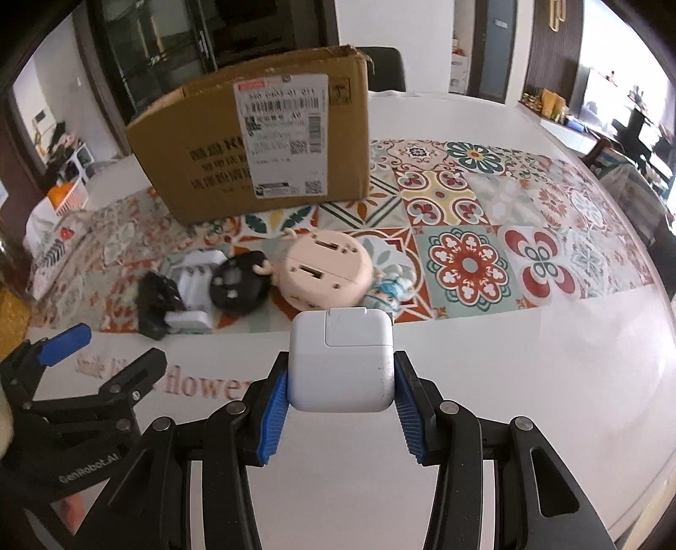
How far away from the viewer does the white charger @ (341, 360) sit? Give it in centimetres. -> 10.0
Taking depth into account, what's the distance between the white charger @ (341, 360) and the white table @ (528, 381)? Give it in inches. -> 6.4
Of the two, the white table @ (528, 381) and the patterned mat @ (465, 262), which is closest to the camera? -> white table
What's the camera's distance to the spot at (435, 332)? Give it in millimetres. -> 187
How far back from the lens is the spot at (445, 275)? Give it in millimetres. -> 211
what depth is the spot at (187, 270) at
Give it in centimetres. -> 22.4
